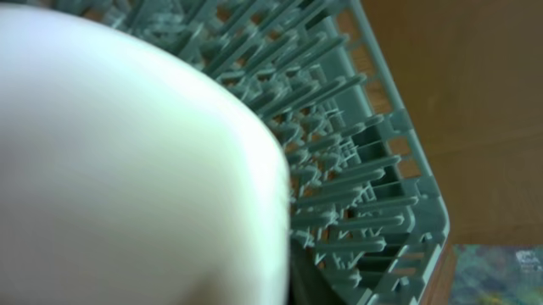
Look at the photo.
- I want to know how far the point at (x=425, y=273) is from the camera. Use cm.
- Maybe 25.6 cm.
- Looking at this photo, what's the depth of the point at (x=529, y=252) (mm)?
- 517 mm from the camera.
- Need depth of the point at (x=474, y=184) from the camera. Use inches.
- 21.0 in from the camera.
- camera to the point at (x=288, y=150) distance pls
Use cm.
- The depth is 31.8 cm.
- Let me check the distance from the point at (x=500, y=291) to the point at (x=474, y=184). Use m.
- Close to 0.250 m.
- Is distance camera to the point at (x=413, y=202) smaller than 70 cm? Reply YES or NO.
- YES
